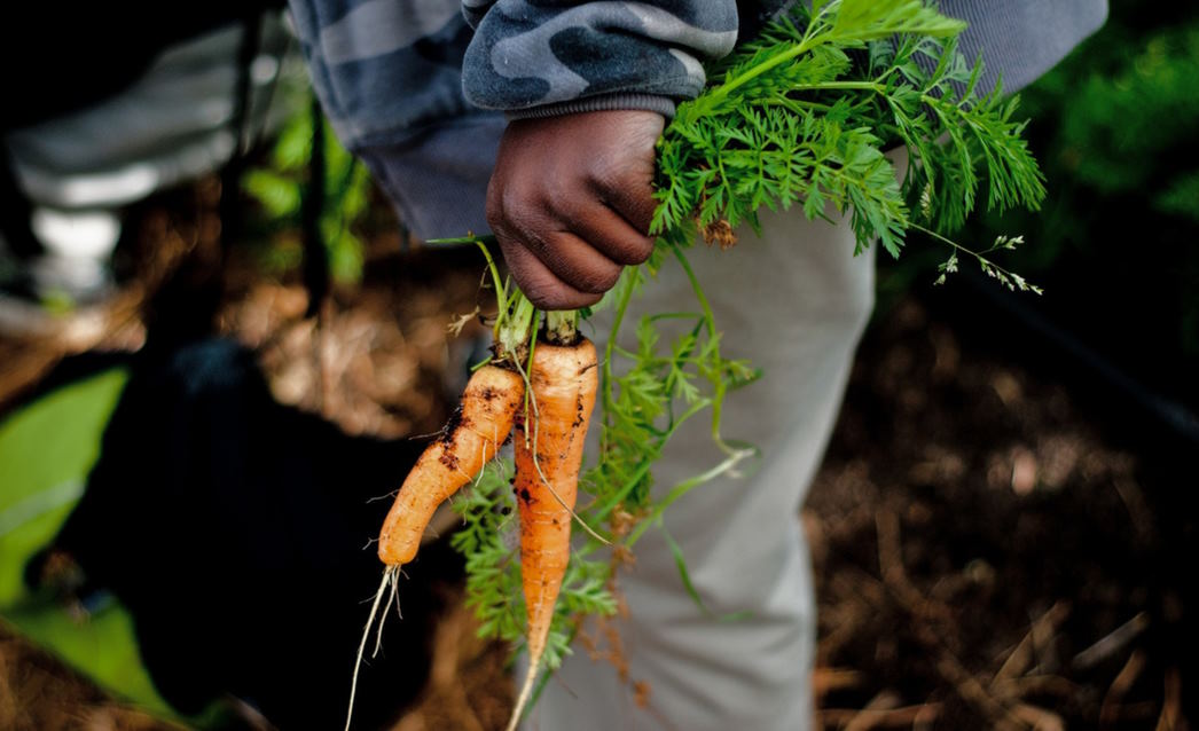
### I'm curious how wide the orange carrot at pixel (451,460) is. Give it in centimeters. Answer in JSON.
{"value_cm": 2.7}

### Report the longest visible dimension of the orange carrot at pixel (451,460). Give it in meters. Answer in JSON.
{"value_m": 0.113}

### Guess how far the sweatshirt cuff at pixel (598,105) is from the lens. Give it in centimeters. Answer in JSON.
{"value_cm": 40.9}

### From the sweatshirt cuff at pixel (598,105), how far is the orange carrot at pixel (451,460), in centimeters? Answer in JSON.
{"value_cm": 19.4}

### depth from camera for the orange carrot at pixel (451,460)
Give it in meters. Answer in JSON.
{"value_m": 0.510}

